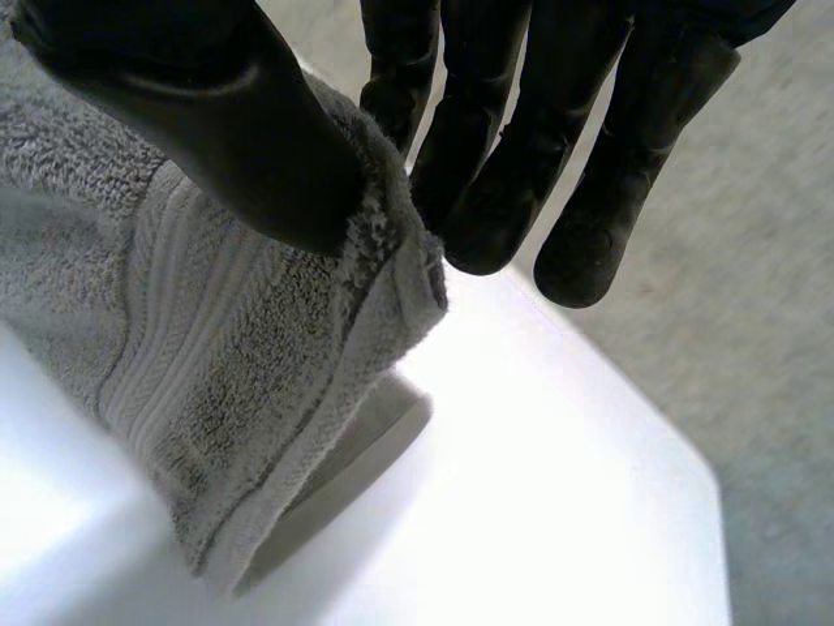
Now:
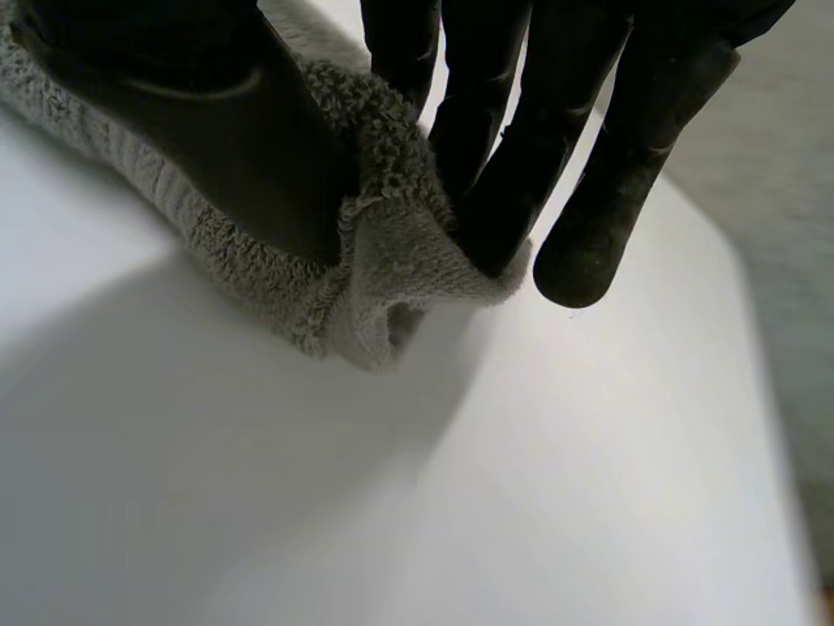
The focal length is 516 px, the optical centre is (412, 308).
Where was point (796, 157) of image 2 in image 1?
[831, 391]
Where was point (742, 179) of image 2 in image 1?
[781, 405]
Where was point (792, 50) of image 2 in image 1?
[813, 306]
